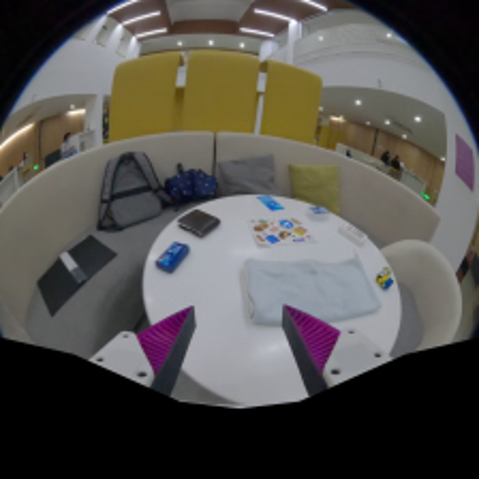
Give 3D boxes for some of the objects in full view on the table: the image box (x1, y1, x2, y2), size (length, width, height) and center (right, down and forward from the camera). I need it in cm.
1. light blue towel: [244, 259, 381, 325], [37.2, 18.5, 3.1], [19.5, 12.0, 42.7] cm
2. blue packet: [156, 242, 190, 274], [9.1, 5.1, 2.3], [-17.2, 4.8, 46.6] cm

